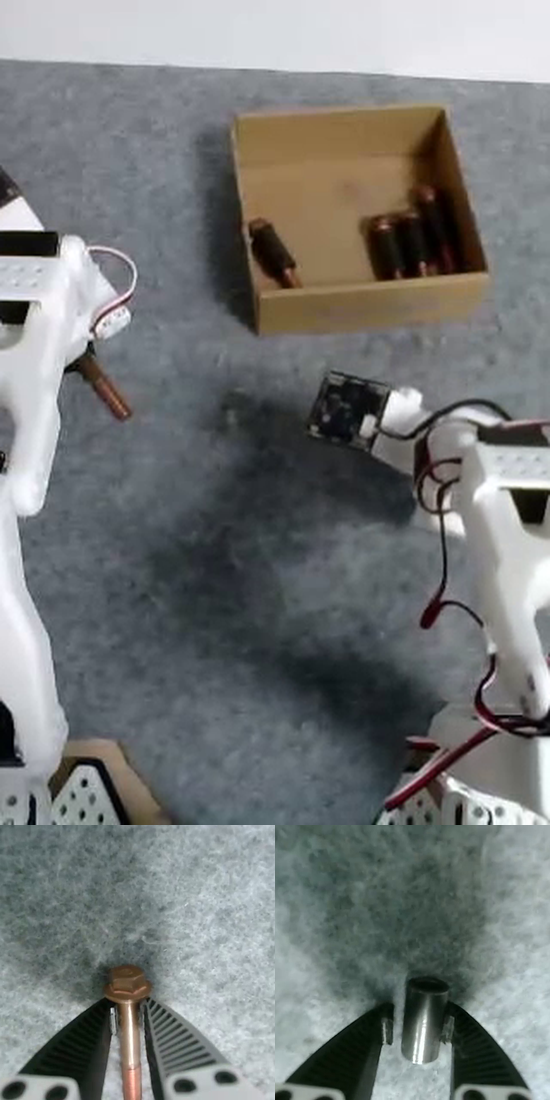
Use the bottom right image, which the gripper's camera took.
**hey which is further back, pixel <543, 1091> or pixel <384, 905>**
Pixel <543, 1091>.

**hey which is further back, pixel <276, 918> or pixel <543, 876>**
Pixel <543, 876>.

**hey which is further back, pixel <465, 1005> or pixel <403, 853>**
Pixel <465, 1005>.

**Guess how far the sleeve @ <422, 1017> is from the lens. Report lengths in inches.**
4.0 inches.

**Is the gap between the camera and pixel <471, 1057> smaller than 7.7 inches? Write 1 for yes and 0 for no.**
1

